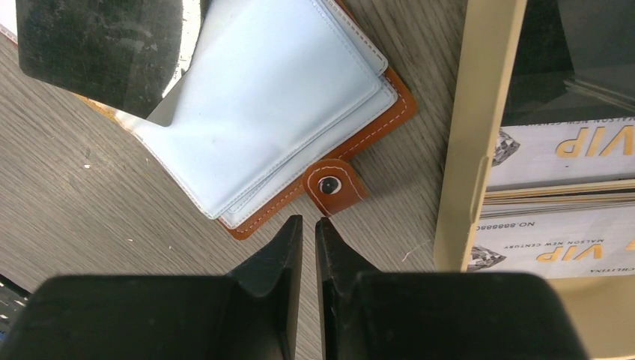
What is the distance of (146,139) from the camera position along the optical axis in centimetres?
13.6

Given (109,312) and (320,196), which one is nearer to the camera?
(109,312)

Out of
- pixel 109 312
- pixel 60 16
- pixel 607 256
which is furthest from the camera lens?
pixel 607 256

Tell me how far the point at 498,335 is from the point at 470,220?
84 mm

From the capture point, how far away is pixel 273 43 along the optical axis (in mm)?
112

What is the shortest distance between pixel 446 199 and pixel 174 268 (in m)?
0.160

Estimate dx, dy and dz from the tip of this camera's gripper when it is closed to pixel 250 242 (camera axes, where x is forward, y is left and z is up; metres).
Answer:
(0.031, 0.032, -0.015)

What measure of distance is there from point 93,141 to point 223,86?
78mm

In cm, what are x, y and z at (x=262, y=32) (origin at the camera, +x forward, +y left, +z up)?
(11.0, 1.7, 5.2)

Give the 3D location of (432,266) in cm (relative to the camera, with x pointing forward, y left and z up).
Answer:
(17.9, -6.6, -4.6)

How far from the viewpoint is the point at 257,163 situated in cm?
13.6

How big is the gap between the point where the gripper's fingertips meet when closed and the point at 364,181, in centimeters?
3.3

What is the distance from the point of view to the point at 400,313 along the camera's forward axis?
32 millimetres

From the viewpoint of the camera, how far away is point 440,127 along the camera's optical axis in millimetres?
135

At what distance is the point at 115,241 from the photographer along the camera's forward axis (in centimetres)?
18.9

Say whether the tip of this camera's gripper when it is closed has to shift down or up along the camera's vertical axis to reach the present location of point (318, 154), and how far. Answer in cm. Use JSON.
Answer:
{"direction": "up", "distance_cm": 3.0}

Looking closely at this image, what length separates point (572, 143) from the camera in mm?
117

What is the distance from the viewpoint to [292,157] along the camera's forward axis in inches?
5.28

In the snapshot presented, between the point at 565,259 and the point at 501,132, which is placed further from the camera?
the point at 565,259

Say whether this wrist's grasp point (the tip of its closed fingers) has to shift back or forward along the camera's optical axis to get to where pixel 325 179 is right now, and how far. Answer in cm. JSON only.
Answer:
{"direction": "back", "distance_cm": 2.2}

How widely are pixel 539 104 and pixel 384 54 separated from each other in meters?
0.056

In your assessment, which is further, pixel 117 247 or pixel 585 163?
pixel 117 247

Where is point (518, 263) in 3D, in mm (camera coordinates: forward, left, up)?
(149, -95, -37)

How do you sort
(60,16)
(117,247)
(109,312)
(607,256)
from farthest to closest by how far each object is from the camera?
1. (117,247)
2. (607,256)
3. (60,16)
4. (109,312)

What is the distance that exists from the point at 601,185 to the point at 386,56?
0.318 feet

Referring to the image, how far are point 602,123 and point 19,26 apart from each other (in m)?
0.205

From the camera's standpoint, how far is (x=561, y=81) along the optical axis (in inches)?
4.14
